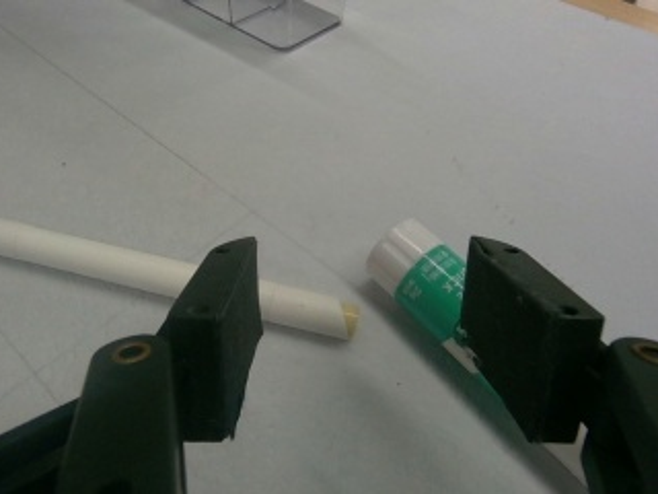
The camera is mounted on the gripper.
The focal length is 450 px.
**Is the gap between the camera and the white stick at <134, 270> smaller than 8 centimeters? (yes/no)**
no

**I need to know which of the green-and-white glue tube at <428, 285> and the point at <642, 108> is farther from the camera.**
the point at <642, 108>

**Is the point at <149, 289> at less than 7.7 centimeters from the camera? (yes/no)**
no

